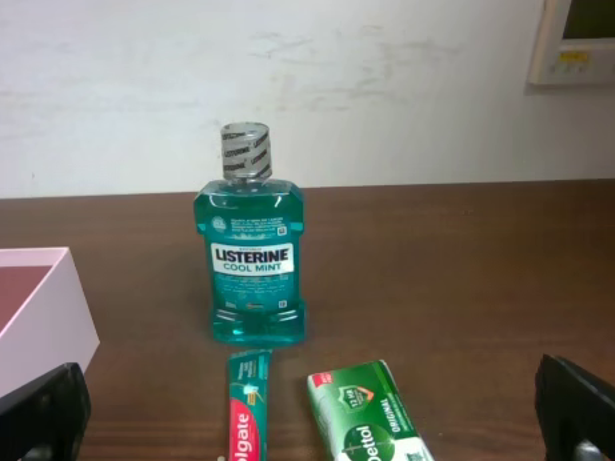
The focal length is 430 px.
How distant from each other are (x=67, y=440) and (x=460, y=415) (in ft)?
0.902

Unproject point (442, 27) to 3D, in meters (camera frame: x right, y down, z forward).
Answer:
(0.169, -0.255, 0.543)

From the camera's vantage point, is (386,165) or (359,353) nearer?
(359,353)

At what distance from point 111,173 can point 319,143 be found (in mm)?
300

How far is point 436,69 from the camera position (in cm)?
56.8

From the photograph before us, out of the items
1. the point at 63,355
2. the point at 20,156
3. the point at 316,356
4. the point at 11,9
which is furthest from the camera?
the point at 20,156

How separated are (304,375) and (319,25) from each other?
418 millimetres

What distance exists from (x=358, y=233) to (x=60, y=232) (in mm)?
364

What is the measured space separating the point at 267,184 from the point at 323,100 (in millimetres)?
309

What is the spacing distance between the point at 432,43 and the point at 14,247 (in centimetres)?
56.8

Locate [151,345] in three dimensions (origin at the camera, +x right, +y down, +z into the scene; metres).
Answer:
(-0.129, 0.095, 0.353)

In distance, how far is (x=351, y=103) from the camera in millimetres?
584

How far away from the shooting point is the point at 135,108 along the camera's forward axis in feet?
1.860

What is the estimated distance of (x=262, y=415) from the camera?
27.9 centimetres

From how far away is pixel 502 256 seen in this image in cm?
47.3

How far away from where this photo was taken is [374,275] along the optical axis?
0.443 m

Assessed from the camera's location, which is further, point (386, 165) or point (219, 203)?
point (386, 165)

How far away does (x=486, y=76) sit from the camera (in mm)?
576

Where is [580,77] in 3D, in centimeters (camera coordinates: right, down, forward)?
(35.9, -20.0, 57.2)

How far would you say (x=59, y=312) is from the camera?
11.30 inches

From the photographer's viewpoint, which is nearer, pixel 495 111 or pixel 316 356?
pixel 316 356

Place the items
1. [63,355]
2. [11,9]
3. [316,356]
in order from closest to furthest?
[63,355]
[316,356]
[11,9]

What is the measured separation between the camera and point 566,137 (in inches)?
24.66
